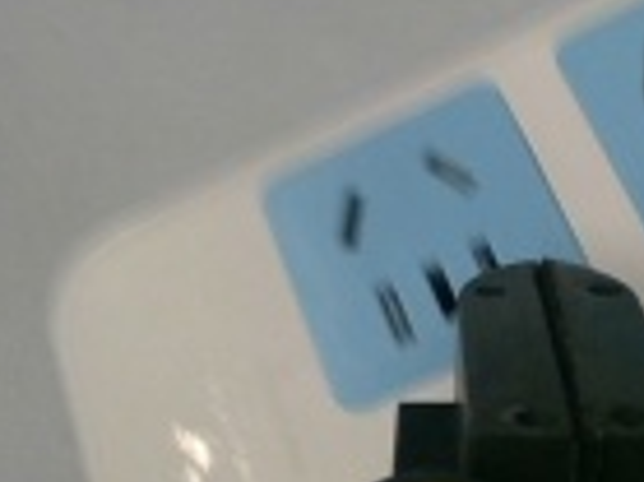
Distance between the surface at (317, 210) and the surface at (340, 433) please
2.9 cm
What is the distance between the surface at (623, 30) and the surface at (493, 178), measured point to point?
2.5 cm
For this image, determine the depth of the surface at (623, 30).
12.5 cm
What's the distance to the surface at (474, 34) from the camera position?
16.6 cm
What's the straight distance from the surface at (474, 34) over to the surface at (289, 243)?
5.8 cm
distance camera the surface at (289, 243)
13.0 cm
